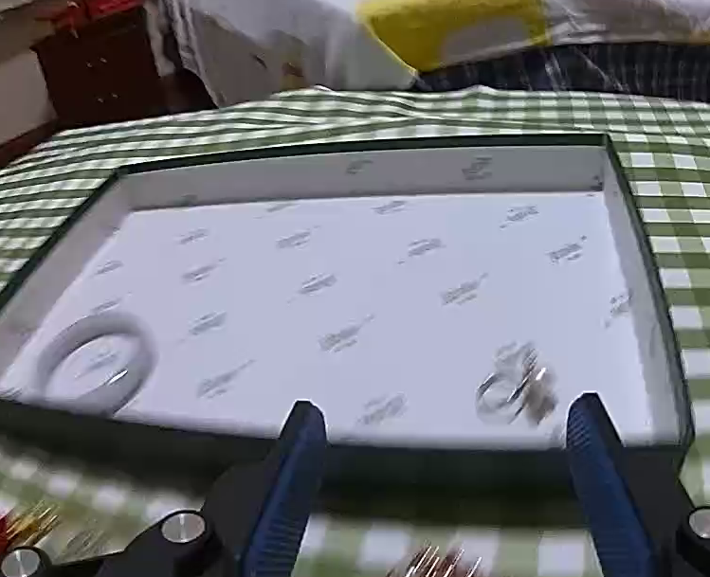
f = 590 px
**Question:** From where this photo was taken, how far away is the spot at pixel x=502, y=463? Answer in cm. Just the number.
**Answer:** 16.8

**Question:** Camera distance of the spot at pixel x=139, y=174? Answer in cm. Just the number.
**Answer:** 39.3

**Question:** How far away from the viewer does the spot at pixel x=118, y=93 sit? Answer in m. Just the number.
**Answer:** 2.049

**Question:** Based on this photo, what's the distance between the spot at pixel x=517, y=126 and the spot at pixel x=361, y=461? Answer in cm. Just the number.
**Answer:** 29.5

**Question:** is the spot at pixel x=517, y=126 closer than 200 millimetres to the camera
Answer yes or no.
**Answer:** No.

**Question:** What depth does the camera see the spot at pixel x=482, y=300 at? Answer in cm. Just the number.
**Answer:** 26.5

